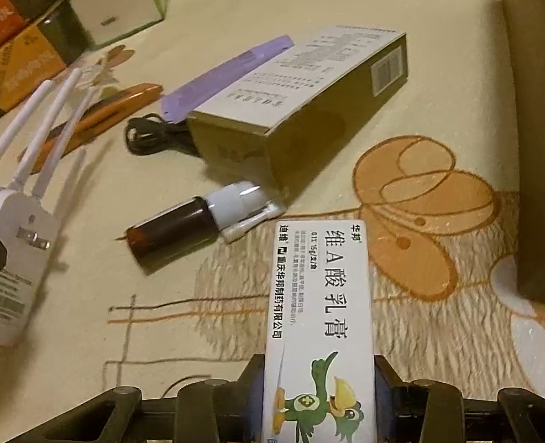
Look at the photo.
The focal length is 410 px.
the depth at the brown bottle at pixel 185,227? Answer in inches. Around 8.4 inches.
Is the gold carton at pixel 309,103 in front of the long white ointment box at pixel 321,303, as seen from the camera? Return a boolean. False
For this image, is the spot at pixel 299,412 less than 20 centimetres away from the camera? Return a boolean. True
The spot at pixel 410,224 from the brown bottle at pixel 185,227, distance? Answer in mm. roughly 115 millimetres
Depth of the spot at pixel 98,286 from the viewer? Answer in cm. Looks like 22.7 centimetres.
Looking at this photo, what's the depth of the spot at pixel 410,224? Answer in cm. Maybe 20.1 centimetres.
